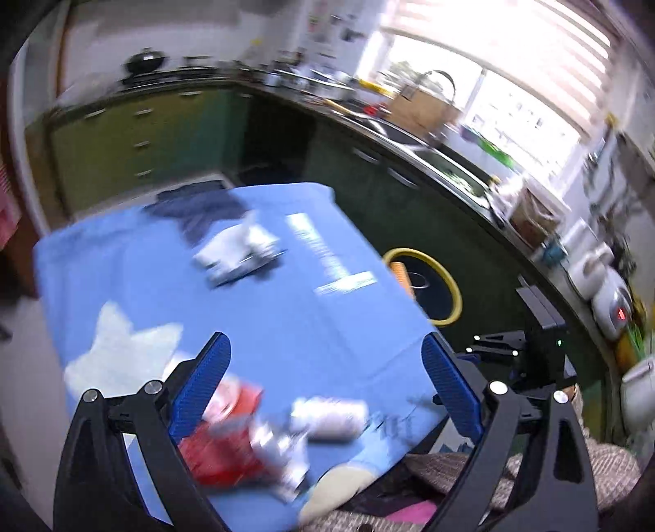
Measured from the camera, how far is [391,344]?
37.2 cm

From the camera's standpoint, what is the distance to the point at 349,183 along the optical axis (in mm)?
1034

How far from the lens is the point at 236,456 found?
15.2 cm

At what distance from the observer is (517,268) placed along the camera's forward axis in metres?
0.660

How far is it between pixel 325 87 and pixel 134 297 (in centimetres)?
144.2

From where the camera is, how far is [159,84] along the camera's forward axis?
3.172ft

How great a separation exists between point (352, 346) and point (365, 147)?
2.674 ft

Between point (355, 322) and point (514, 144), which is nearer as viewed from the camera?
point (355, 322)

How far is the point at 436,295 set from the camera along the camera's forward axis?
0.636m

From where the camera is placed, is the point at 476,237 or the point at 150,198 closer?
the point at 476,237

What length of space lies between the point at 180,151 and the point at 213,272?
5.182ft

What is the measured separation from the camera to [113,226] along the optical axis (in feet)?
1.089

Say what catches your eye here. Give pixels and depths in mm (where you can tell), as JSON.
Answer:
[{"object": "sink", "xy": [430, 152], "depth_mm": 1055}, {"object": "yellow-rimmed bin", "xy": [446, 282], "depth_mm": 620}, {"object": "white bottle", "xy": [332, 418], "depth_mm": 233}, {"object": "red wrapper", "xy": [221, 446], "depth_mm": 160}, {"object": "blue tablecloth", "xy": [287, 311], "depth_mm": 361}, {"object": "orange foam net", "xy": [401, 274]}]

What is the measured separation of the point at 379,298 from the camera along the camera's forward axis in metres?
0.430

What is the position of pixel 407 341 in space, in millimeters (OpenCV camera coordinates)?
(134, 119, 384)

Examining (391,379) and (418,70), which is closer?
(391,379)

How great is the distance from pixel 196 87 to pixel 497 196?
1.794 metres

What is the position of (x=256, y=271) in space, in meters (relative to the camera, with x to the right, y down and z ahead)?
(-0.110, 0.006, 0.392)
